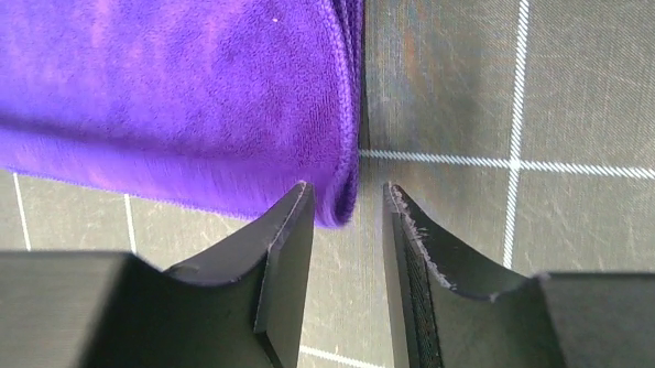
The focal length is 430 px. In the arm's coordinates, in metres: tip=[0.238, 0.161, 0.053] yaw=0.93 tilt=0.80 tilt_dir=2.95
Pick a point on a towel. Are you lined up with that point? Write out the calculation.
Towel: pixel (182, 41)
Spot straight below the gripper: (387, 171)
Offset right in the image ≈ -0.090 m
Offset up in the image ≈ 0.056 m
Image right, in the arm's axes = (cos(yaw), sin(yaw)) = (cos(0.93), sin(0.93)) = (0.598, 0.802)
Image up, in the arm's axes = (-sin(yaw), cos(yaw)) = (-0.802, 0.598)
Move = offset right · image right + offset up · image up = -0.090 · (0.598, 0.802) + 0.056 · (-0.802, 0.598) = (-0.099, -0.039) m
New position = tip + move = (0.238, 0.161) + (-0.099, -0.039) = (0.139, 0.122) m
Distance to move = √((-0.099)² + (-0.039)²) = 0.106 m
Lined up (within 0.02 m)? 0.106 ≥ 0.02, so no
